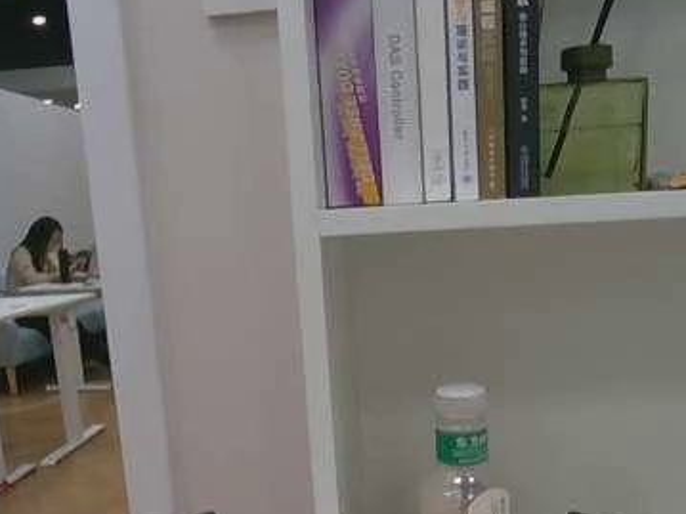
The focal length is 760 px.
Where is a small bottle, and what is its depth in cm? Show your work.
Location: (451, 488)
Endpoints: (423, 488), (486, 488)
Span in the image = 486 − 423 = 63 px
Real span ≈ 4.9 cm
Distance = focal length × real span ÷ span in the image = 760 × 4.9 ÷ 63 = 59.1 cm
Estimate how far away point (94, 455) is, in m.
3.527
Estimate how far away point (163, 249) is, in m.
0.785
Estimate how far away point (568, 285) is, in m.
0.756
